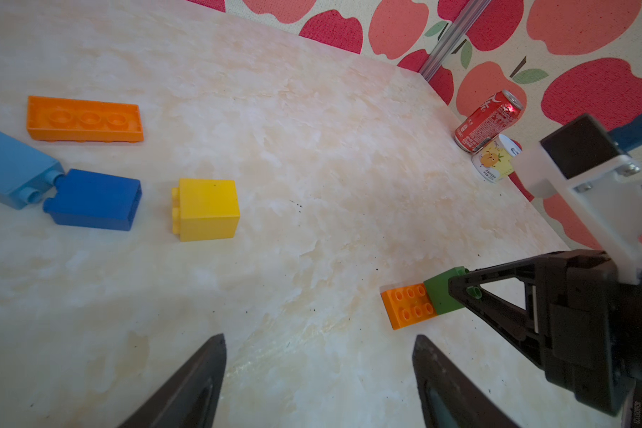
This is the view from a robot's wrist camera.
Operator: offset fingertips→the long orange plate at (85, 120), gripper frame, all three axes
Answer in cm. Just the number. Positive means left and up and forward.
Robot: +18.3, +6.2, +13.4
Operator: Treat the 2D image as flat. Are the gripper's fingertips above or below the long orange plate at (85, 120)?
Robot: below
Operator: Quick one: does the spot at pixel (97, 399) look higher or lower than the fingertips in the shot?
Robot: lower
